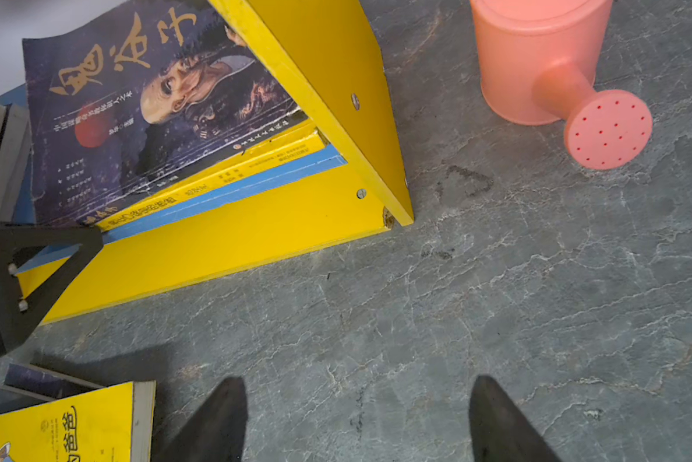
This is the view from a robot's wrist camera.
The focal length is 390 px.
From the camera's view, if a tape measure were pulled out from the dark portrait book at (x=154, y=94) to reach the gripper, which way would it extend, left or right? Answer: right
Which gripper side, right or left, should face the dark portrait book for a sideways push, as the camera sees it? Answer: left
